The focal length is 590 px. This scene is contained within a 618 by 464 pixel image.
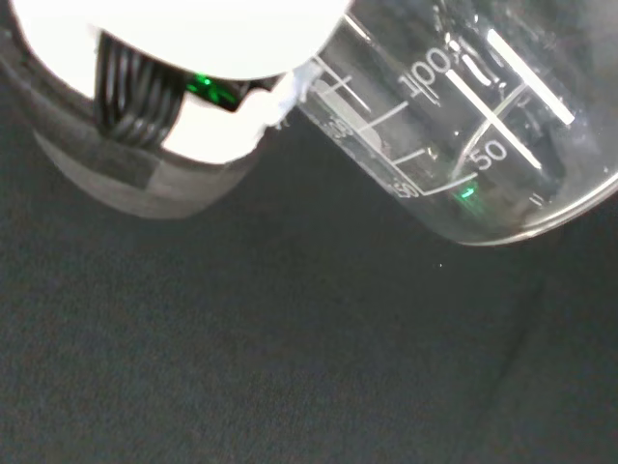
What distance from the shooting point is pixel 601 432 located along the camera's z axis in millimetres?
332

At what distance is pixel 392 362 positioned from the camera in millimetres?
288

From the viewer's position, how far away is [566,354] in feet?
1.049

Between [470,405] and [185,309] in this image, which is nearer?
[185,309]

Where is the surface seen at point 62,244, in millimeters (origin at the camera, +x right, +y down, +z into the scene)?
(-100, 4, 237)

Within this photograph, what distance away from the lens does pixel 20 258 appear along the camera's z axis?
0.233m

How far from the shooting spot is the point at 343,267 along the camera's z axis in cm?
27.6

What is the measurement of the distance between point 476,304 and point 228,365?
128 millimetres

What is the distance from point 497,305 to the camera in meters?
0.304

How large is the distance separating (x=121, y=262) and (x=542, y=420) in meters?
0.232

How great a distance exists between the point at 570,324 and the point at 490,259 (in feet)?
0.205

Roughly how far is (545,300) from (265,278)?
152 millimetres

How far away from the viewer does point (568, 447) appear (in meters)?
0.326

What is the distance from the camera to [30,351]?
0.778 ft

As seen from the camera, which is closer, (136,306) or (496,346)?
(136,306)

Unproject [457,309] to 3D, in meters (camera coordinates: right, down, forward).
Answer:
(0.073, 0.039, 0.297)

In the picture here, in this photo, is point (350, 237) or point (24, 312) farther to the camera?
point (350, 237)

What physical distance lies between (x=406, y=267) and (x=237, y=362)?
9.2cm

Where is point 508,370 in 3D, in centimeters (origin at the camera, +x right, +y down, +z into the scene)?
(10.2, 7.2, 30.9)

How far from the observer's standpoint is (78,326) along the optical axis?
9.53 inches

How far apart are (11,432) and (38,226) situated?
83 millimetres
